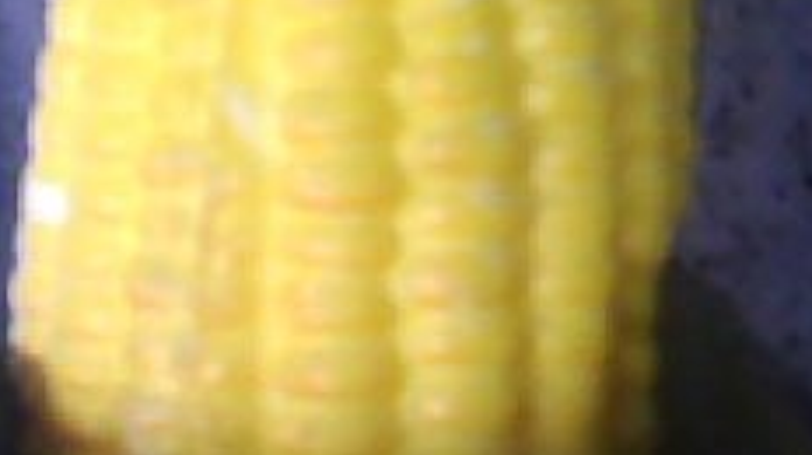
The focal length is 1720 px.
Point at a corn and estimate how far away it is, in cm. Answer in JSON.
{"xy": [358, 169], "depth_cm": 9.6}
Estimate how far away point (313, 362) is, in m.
0.093
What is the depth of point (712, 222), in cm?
18.4
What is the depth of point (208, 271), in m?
0.096
